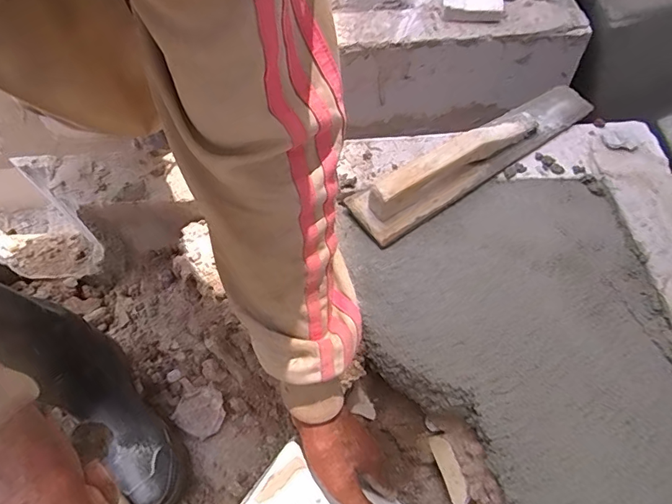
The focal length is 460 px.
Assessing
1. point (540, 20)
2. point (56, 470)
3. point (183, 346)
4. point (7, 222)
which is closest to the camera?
point (56, 470)

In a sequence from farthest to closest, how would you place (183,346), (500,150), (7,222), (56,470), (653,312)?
1. (7,222)
2. (183,346)
3. (500,150)
4. (653,312)
5. (56,470)

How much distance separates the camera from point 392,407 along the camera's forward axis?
574 mm

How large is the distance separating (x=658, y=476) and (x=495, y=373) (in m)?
0.157

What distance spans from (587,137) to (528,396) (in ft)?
1.289

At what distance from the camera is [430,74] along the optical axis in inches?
32.15

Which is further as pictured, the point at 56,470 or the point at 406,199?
the point at 406,199

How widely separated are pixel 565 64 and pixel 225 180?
2.559ft

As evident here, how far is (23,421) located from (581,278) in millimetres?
541

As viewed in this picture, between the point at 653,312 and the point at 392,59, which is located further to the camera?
the point at 392,59

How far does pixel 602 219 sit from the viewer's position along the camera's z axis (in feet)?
1.913

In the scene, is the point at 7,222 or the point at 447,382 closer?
the point at 447,382

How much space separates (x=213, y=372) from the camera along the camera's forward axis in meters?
0.662

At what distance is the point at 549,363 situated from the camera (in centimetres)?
49.9

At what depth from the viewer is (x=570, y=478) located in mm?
447

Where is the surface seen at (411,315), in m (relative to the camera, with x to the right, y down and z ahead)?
(0.084, 0.070, 0.530)

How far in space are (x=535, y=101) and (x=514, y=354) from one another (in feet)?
1.246

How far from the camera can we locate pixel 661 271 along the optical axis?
1.781 ft

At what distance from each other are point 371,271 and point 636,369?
11.40 inches

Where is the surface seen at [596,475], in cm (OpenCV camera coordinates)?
(23.7, 20.4, 44.7)

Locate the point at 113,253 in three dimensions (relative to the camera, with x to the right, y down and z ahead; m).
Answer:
(-0.354, 0.002, 0.722)

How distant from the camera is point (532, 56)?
2.655ft

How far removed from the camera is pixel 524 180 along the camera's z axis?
2.036ft
